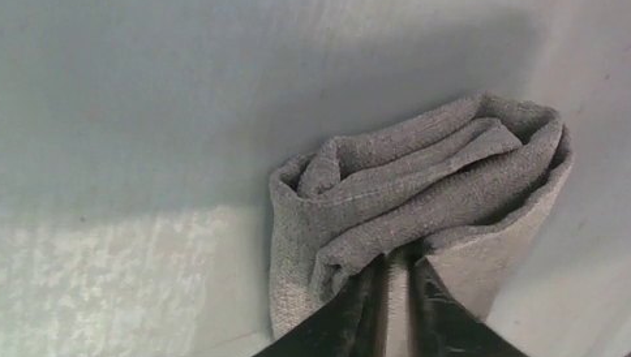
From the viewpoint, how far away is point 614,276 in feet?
1.356

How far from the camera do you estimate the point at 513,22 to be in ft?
0.492

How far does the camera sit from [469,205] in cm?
14.8

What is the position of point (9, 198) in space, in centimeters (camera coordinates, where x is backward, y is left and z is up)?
(-10.3, 5.2, -0.4)

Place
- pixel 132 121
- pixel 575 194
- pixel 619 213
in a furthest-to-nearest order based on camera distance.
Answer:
pixel 619 213 → pixel 575 194 → pixel 132 121

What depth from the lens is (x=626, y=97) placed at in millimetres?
222

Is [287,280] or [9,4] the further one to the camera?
[287,280]

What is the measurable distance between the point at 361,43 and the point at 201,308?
79mm

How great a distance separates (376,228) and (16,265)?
75 mm

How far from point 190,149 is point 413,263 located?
0.184 ft

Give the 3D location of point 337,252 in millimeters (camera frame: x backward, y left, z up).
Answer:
(-134, -6, -18)

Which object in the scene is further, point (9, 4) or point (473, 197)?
point (473, 197)

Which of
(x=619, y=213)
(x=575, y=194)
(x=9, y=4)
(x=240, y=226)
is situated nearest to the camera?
(x=9, y=4)

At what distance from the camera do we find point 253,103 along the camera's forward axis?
11.9cm

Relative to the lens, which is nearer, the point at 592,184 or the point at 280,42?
the point at 280,42

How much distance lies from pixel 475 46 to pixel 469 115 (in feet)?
0.063

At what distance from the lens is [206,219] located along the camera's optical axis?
0.132 metres

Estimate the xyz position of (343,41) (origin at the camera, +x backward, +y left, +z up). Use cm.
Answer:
(-12.2, -0.6, 3.0)

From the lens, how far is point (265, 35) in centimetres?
11.1

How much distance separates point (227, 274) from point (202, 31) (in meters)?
0.066

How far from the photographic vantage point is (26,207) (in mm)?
106

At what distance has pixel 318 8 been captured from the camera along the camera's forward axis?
0.372ft

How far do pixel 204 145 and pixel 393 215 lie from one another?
0.164 feet
